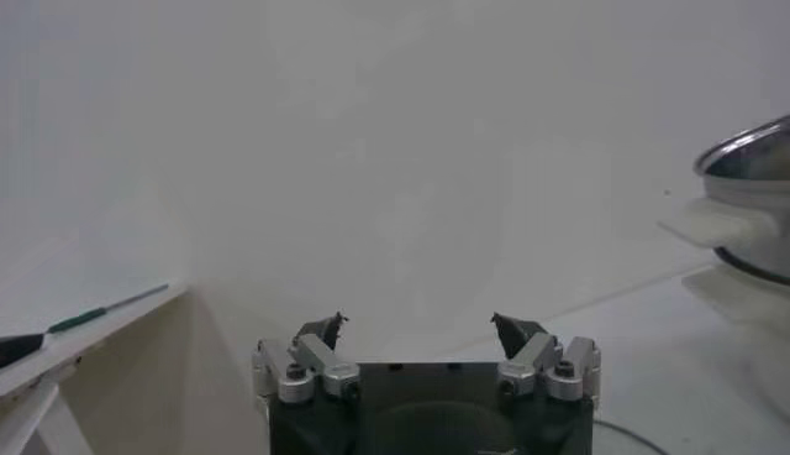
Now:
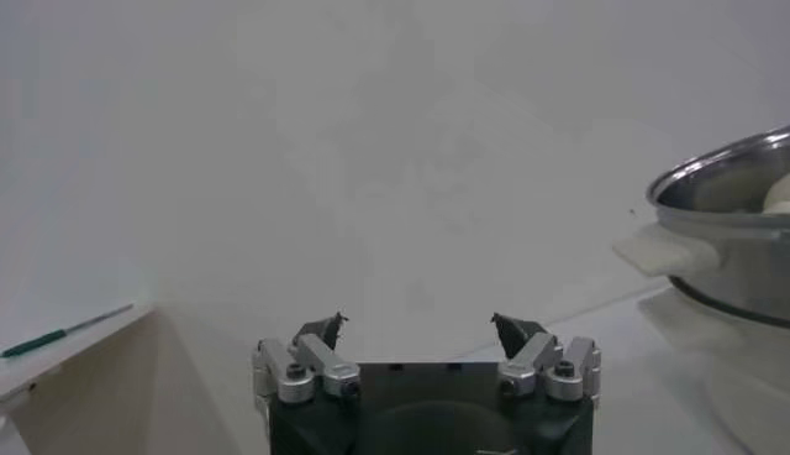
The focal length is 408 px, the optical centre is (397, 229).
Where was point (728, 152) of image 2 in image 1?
[780, 126]
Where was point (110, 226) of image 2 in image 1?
[145, 207]
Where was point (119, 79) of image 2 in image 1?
[152, 61]
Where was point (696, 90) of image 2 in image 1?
[740, 64]
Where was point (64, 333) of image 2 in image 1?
[104, 311]
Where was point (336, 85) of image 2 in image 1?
[366, 65]
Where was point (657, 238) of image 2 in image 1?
[707, 210]
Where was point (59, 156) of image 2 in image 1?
[96, 138]
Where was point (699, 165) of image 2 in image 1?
[750, 138]
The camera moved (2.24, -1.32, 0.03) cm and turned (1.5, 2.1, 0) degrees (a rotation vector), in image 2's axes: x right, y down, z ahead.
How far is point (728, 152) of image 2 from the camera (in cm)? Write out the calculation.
In image 1: (780, 126)
Lens distortion: small
Without the rotation = (780, 126) rotated by (-1.5, -2.1, 0) degrees = (751, 140)
Parallax in x = 751 − 728 = 23 px
Pixels from centre = 751 − 397 = 354 px
Depth = (focal length × move right − pixels from centre × move ahead) / parallax = (408 × 2.24 − 354 × 0.03) / 23 = (913.92 − 10.62) / 23 = 903.3 / 23 = 39.3 cm
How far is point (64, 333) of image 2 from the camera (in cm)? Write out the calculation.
In image 1: (104, 311)
Lens distortion: small
Without the rotation = (104, 311) rotated by (-1.5, -2.1, 0) degrees = (79, 325)
Parallax in x = 79 − 64 = 15 px
Pixels from centre = 79 − 397 = -318 px
Depth = (focal length × move right − pixels from centre × move ahead) / parallax = (408 × 2.24 − (-318) × 0.03) / 15 = (913.92 − (-9.54)) / 15 = 923.46 / 15 = 61.6 cm
